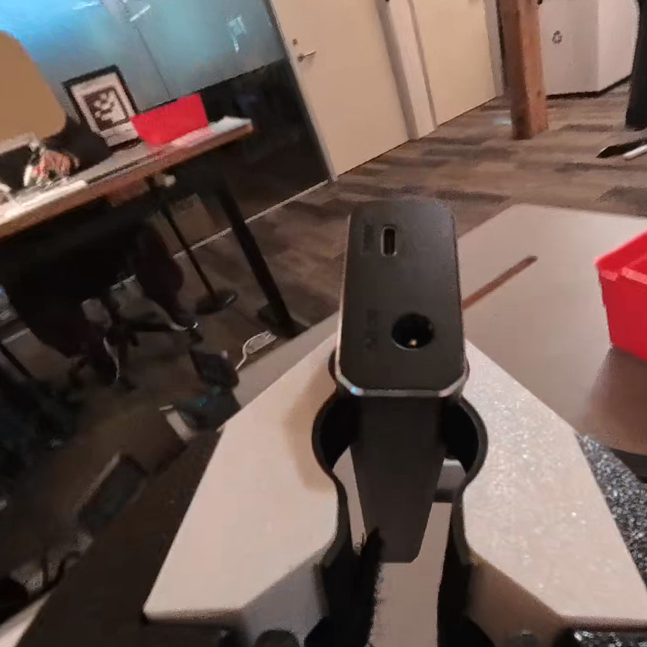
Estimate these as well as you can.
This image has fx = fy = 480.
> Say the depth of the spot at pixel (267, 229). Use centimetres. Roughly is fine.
Depth: 380 cm.
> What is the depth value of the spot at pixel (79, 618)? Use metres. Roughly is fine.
Estimated at 0.06 m.
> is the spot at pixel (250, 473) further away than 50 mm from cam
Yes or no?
yes
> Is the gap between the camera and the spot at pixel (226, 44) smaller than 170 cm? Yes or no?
no
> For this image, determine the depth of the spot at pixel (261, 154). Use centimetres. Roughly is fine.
Around 410 cm.
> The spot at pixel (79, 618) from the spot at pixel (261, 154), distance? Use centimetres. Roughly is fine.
I get 426 cm.
